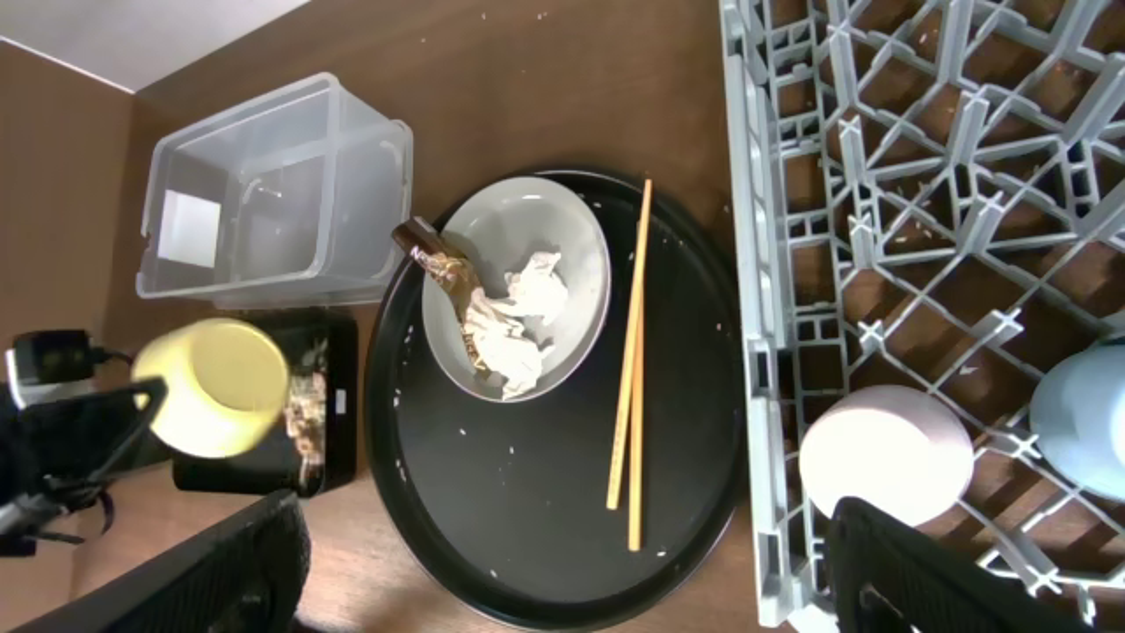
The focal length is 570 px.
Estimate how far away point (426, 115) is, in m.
0.586
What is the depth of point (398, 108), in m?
0.610
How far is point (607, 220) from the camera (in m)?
0.454
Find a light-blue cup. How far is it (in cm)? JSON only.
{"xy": [1081, 414], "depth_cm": 24.1}
